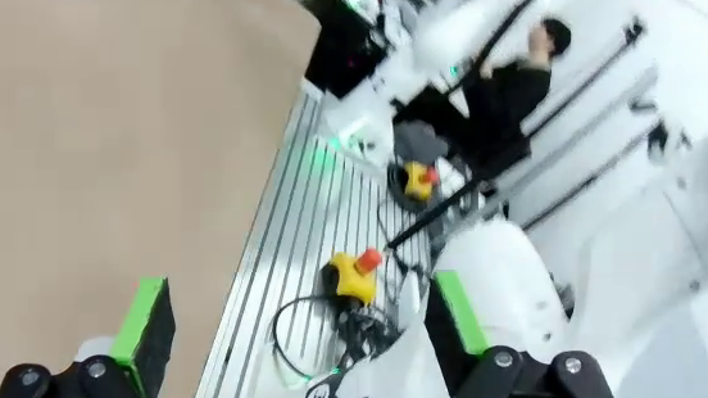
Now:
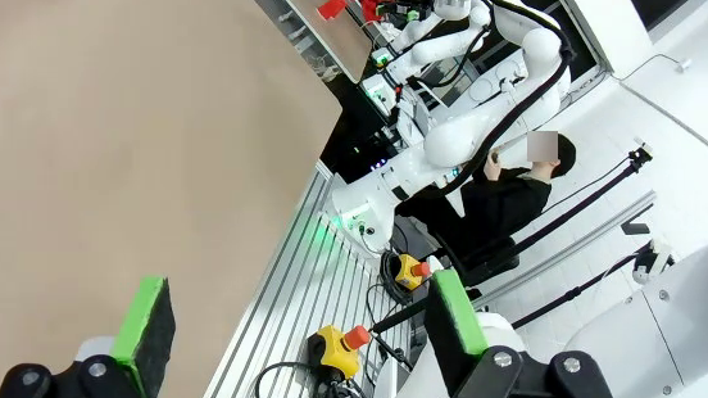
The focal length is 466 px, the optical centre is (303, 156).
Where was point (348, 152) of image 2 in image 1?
[344, 65]
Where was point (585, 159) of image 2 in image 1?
[581, 40]
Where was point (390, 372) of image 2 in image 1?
[412, 288]
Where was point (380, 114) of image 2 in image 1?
[366, 24]
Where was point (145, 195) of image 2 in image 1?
[115, 160]
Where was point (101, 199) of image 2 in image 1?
[69, 175]
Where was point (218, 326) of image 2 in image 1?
[214, 280]
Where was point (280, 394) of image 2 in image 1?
[300, 332]
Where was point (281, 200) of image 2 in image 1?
[265, 133]
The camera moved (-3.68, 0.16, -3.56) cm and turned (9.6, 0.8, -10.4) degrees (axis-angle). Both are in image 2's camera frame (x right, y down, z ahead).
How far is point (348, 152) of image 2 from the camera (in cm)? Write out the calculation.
In image 1: (344, 65)
Lens distortion: small
With the camera's turn undone = (344, 65) rotated by (-9.6, -0.8, 10.4) degrees = (345, 152)
Disparity in x = 345 - 348 = -3 px, too small to triangulate
Depth ~ 247.2 cm
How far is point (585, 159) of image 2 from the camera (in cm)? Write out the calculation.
In image 1: (581, 40)
Lens distortion: too large to triangulate
Depth ~ 314.7 cm
